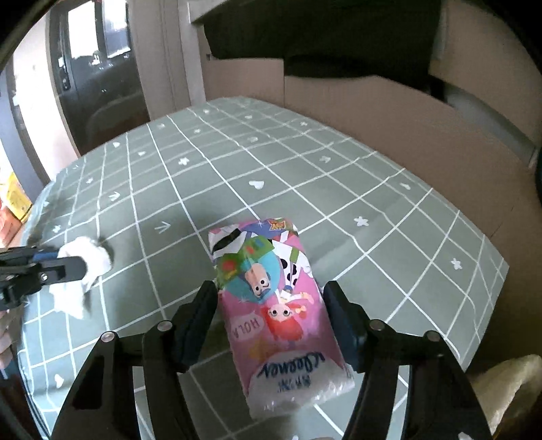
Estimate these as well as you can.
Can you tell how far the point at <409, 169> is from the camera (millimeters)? Roughly 230 millimeters.
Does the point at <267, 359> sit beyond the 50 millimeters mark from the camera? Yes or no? Yes.
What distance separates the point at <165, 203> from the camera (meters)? Roughly 0.185 meters.
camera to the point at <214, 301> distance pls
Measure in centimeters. Roughly 10.3 centimeters.
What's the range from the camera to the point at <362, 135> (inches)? Roughly 10.6 inches.
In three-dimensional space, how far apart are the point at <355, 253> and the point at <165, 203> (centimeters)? Roughly 17.6 centimeters.
